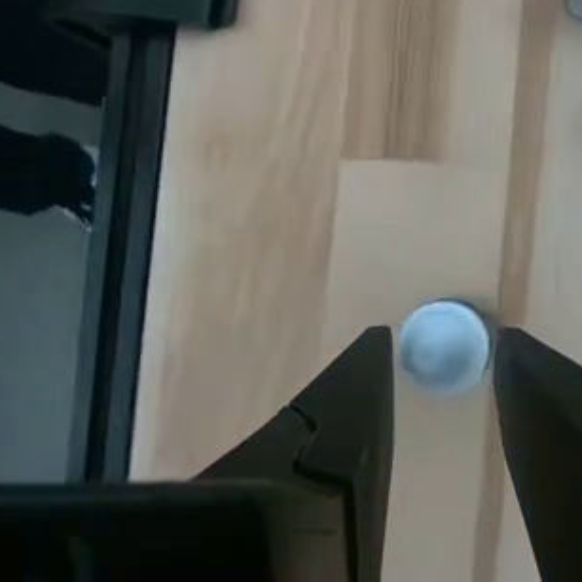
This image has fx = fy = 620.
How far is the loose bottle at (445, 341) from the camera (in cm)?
13.6
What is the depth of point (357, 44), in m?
0.163
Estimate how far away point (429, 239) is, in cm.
15.5
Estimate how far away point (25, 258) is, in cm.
123.6
